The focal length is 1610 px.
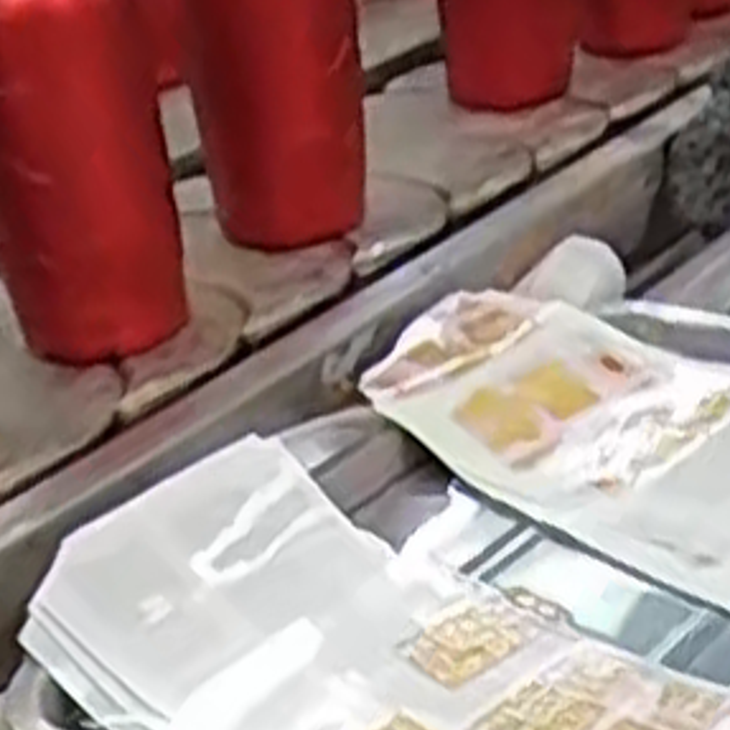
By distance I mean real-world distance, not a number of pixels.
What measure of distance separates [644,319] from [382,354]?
0.118m

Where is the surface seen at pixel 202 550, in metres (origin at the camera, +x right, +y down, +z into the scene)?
(-0.058, 0.067, 0.582)

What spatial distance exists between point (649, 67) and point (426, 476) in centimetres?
50.7

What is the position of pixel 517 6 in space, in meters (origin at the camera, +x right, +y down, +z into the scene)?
(0.091, -0.212, 0.981)

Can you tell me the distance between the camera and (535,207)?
0.821 metres

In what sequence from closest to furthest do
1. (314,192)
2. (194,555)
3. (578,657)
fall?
(578,657), (194,555), (314,192)

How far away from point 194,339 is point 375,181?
7.56 inches

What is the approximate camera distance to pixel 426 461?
0.645 m

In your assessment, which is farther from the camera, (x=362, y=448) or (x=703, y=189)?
(x=703, y=189)

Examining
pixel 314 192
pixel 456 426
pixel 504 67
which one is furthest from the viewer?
pixel 504 67

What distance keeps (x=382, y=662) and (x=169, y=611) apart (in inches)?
3.01

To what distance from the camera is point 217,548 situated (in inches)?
23.13

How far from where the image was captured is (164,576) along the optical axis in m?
0.571

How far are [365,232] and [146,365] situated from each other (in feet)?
0.566

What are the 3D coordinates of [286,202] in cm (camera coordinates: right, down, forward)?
(-3.9, -8.1, 83.1)

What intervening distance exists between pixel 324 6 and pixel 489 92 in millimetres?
239

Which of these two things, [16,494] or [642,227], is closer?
[16,494]

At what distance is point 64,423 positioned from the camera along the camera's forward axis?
2.288 feet

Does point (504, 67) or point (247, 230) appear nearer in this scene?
point (247, 230)

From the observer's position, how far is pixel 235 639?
1.793 ft

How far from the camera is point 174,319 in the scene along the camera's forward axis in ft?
2.468

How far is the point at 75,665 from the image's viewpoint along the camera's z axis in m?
0.539

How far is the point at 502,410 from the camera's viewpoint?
0.663 meters
